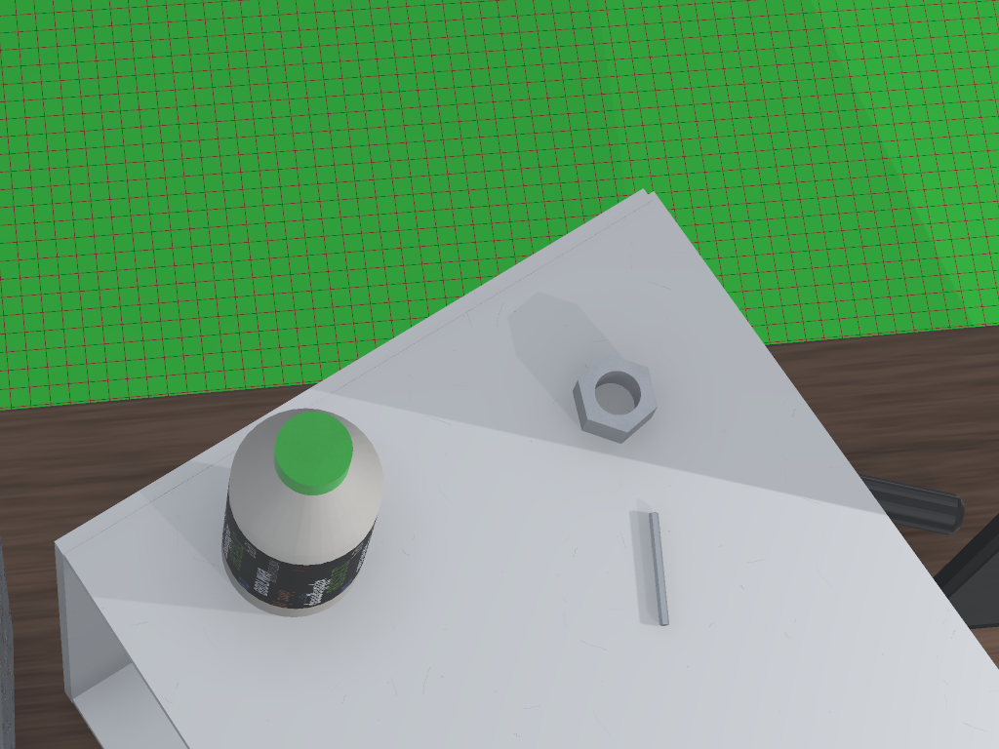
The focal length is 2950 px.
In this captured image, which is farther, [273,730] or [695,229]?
[695,229]

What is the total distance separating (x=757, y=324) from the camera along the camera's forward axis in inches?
100.91

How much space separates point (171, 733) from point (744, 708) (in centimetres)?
37.5

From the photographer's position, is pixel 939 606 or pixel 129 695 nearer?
pixel 939 606

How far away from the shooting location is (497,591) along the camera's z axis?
4.186 feet

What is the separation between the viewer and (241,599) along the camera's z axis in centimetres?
126.1

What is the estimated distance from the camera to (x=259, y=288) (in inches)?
99.11

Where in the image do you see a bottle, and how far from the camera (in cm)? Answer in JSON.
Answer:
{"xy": [300, 511], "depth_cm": 115.2}

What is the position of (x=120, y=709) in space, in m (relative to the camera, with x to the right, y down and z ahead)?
(-0.196, 0.173, 1.525)

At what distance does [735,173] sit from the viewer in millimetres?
2607

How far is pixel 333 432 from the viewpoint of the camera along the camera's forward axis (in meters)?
1.139

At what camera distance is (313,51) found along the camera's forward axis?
8.513ft

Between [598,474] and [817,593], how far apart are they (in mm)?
109

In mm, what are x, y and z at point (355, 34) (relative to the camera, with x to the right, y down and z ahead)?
(-127, -300, 2605)

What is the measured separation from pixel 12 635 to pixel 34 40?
3.743 feet

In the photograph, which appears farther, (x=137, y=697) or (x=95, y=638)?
(x=137, y=697)

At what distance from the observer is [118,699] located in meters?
1.527

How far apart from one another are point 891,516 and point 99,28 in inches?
46.69
